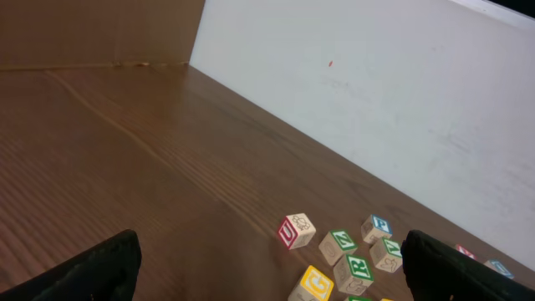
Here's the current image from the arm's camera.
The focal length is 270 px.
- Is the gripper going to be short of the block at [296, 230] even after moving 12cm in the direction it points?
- Yep
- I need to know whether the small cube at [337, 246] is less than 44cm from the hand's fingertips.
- Yep
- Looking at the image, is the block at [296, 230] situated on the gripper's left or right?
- It's right for the block at [296, 230].
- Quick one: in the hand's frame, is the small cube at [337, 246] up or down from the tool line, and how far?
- It's 17.5cm down.
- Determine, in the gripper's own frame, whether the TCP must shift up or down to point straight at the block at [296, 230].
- It's down.
